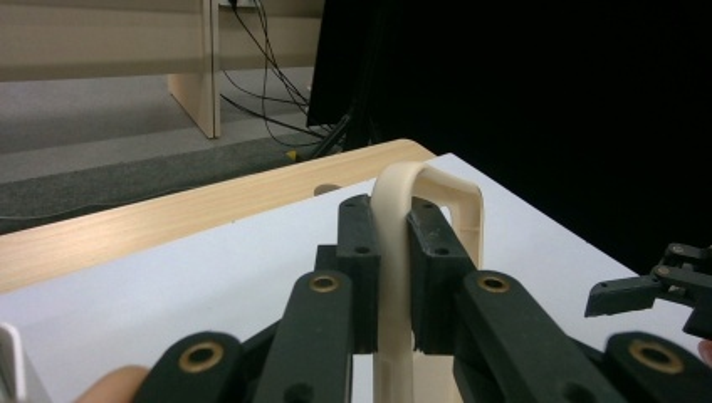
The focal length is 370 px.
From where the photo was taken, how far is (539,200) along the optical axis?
1090mm

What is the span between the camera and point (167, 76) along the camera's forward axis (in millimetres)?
2005

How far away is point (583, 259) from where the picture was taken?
46.4cm

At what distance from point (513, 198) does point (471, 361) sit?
1.722 feet

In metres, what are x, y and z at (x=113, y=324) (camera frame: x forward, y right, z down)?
(0.284, -0.191, 0.097)

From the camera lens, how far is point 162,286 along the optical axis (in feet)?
1.052

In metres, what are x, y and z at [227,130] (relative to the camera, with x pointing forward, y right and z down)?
(1.824, -0.642, -0.359)

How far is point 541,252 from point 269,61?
1.500 meters

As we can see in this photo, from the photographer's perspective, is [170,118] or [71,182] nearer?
[71,182]

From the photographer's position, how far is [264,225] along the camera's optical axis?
0.407 meters

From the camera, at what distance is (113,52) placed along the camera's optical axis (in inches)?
51.75

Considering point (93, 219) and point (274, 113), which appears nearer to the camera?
point (93, 219)

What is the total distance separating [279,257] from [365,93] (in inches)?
46.64

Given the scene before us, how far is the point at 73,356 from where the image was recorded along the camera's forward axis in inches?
10.25

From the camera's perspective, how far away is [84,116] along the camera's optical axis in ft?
5.540

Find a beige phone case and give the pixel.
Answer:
[437,197]

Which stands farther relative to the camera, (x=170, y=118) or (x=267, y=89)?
(x=267, y=89)

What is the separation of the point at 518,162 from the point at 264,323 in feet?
3.327
